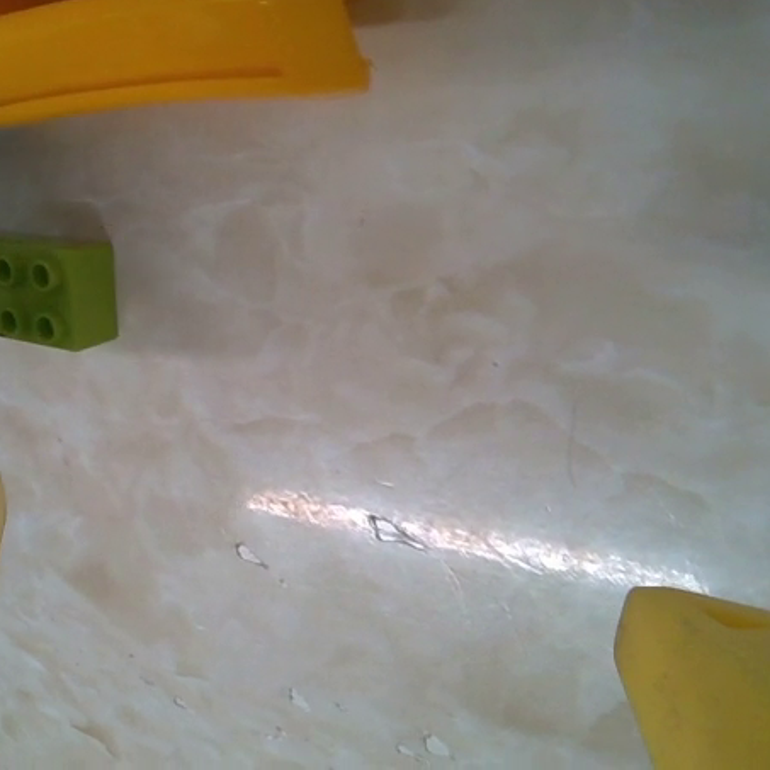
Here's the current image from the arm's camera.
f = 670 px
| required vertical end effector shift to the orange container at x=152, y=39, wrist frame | 74 millimeters up |
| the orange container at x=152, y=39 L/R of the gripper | Left |
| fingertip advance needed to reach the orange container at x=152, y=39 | 90 millimeters |
